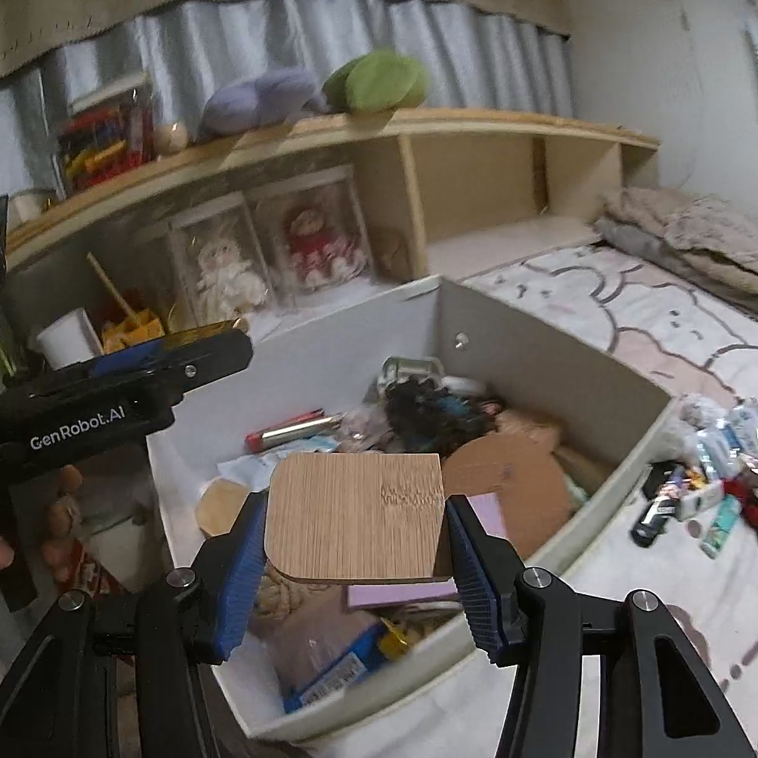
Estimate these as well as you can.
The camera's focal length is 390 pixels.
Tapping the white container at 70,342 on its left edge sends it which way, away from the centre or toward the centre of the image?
toward the centre

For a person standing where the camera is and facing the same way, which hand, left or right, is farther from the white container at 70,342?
right

